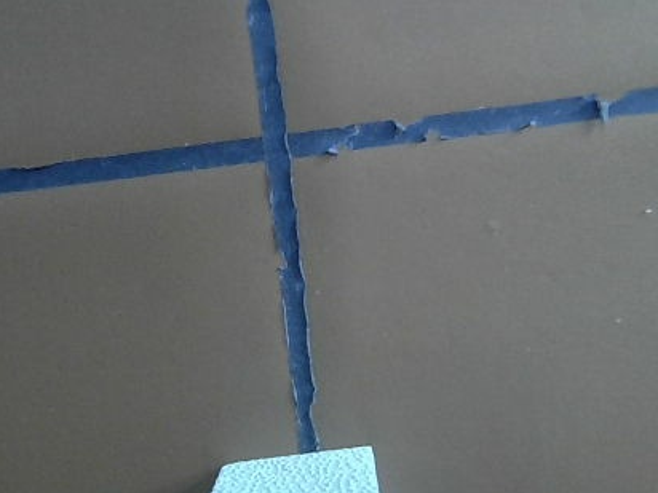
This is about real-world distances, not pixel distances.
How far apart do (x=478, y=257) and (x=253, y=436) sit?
4.45 inches

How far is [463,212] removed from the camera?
0.290 meters

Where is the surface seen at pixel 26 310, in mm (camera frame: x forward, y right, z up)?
(293, -121, -25)

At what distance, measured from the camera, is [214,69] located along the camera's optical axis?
0.286 meters

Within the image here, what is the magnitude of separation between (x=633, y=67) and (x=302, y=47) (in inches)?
5.04

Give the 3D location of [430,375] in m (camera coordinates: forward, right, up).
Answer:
(0.294, 0.039, -0.050)

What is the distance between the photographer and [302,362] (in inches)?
11.57

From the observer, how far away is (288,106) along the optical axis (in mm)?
287

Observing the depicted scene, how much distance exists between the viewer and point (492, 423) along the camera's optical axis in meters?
0.295

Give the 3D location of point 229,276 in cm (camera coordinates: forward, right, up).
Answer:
(29.2, -3.9, -1.2)

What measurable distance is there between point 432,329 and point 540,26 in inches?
4.93

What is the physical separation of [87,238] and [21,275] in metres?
0.030

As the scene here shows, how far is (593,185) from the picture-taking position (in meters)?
0.289

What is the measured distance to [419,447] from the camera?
29.6cm

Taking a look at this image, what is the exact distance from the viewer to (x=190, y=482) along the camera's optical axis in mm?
298

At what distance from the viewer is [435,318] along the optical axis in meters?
0.293

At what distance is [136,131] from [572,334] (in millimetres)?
188

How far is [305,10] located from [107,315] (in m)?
0.144
